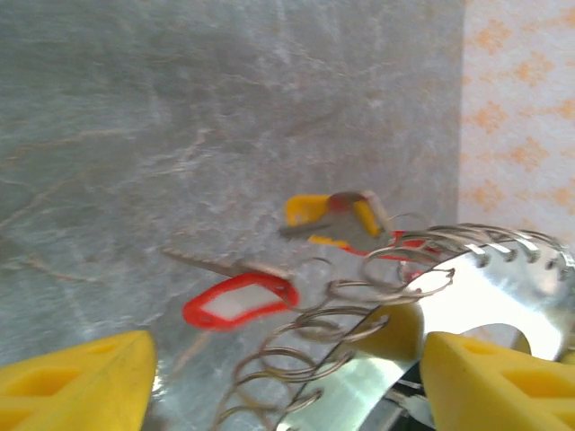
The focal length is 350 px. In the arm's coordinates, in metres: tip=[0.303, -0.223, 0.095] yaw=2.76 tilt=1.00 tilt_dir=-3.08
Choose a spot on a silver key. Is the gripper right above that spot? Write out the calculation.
Silver key: pixel (225, 267)
Spot straight below the gripper: (120, 293)
Error right in the picture ≈ 0.058 m
Error up in the picture ≈ 0.001 m
Picture right, in the arm's axes = (cos(yaw), sin(yaw)) = (cos(2.76), sin(2.76)) = (-0.928, 0.372)
Picture up, in the arm's axes = (-sin(yaw), cos(yaw)) = (-0.372, -0.928)
Move = error right * picture right + error up * picture up = 0.058 * (-0.928, 0.372) + 0.001 * (-0.372, -0.928) = (-0.054, 0.021) m
New position = tip + move = (0.303, -0.223) + (-0.054, 0.021) = (0.249, -0.202) m
Length of the move = sqrt((-0.054)^2 + 0.021^2) = 0.058 m
Lined up (within 0.02 m)? 0.058 >= 0.02, so no
